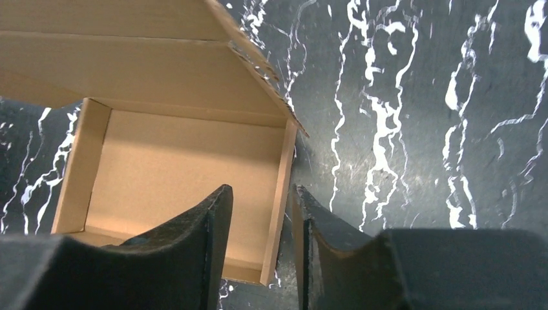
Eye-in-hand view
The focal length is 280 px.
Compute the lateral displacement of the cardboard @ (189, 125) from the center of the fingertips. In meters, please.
About 0.073 meters to the left, I think.
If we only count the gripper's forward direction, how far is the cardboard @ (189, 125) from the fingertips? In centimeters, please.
11.7 centimeters more.
